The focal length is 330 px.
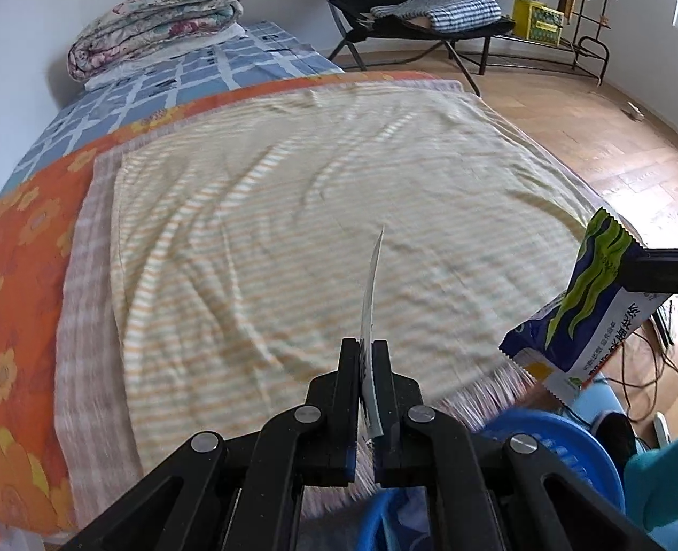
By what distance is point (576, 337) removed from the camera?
13.5 cm

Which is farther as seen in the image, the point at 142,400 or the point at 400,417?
the point at 142,400

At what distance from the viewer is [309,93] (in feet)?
1.525

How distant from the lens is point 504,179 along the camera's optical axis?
350 millimetres

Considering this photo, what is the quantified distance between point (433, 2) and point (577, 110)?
101.6cm

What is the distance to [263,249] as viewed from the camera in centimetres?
27.8

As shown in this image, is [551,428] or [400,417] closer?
[400,417]

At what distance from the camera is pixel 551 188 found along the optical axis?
0.340 metres

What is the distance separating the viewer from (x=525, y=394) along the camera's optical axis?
20.4cm

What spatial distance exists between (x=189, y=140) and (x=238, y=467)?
44.0 cm

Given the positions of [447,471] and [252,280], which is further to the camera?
[252,280]

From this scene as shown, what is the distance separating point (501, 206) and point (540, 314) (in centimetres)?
20.3

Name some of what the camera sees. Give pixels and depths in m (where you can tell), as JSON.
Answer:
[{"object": "striped yellow blanket", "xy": [306, 227], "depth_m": 0.293}, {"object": "blue basket", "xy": [546, 441]}]

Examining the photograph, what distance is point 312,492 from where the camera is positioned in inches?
6.72

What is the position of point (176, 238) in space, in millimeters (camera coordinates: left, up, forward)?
(156, 34, 286)

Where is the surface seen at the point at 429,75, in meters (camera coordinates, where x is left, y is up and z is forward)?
(-0.198, 0.453, 0.626)

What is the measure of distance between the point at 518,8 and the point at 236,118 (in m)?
2.078

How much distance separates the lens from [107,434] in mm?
182
